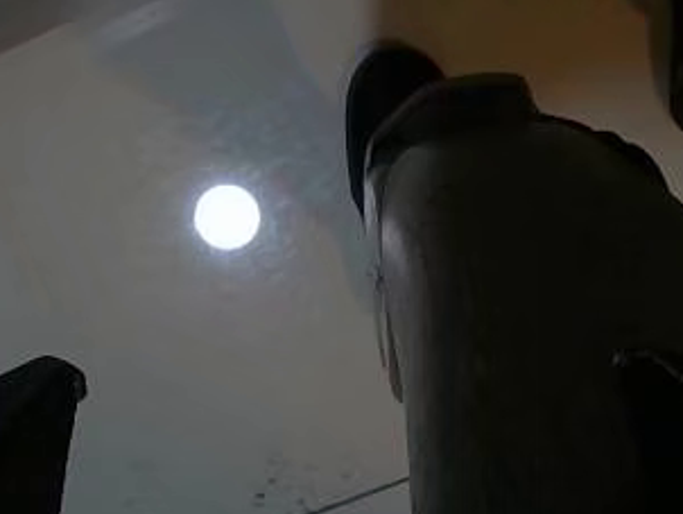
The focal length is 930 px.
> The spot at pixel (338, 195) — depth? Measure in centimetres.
59.3 centimeters
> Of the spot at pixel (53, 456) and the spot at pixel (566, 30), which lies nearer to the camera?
The spot at pixel (53, 456)
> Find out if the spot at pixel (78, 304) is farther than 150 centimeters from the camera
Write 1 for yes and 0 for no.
0
